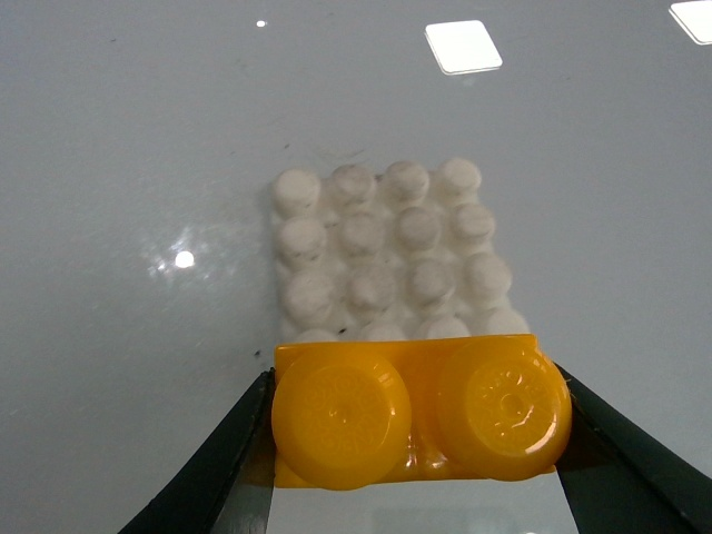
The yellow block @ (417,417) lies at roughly 8.8 centimetres from the camera.
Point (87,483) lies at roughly 20.6 centimetres from the camera.
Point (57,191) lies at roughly 26.5 centimetres from the camera.
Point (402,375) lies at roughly 9.1 centimetres from the camera.
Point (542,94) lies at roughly 34.3 centimetres from the camera.
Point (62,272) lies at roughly 24.5 centimetres from the camera.
